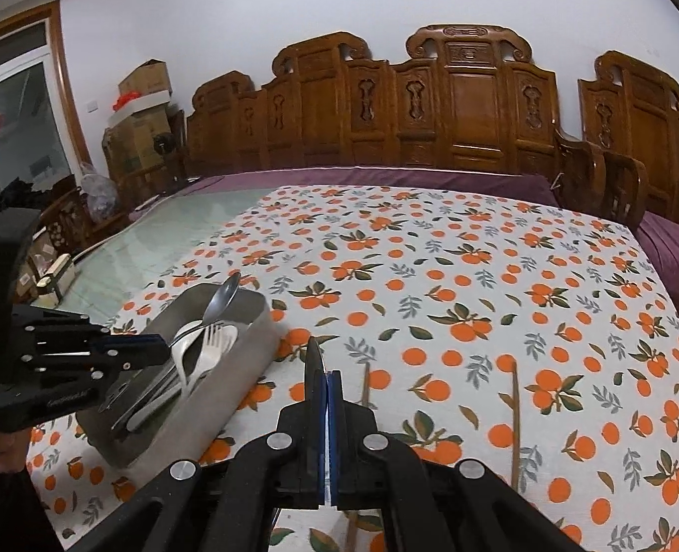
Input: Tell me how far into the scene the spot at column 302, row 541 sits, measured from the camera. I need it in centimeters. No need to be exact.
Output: about 14 centimeters
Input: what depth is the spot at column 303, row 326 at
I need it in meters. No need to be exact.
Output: about 0.32 meters
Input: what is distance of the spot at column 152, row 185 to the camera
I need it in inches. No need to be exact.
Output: about 63 inches
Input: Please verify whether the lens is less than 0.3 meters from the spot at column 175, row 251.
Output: no
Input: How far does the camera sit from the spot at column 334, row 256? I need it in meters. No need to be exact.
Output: about 0.43 meters
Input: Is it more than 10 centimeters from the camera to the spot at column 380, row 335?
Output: yes
